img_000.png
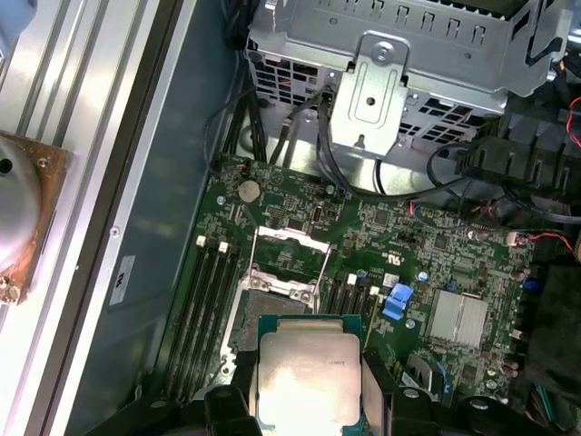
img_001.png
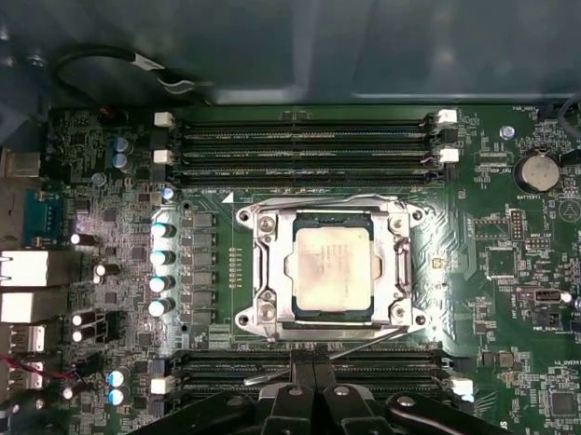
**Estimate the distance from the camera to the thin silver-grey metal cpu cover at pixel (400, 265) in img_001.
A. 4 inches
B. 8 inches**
B

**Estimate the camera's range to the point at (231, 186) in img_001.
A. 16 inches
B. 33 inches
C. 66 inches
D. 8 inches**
D

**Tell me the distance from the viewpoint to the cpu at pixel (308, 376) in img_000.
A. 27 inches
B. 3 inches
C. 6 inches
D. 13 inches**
C

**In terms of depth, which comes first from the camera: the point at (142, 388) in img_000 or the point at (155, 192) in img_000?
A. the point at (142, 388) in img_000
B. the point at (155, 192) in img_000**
B

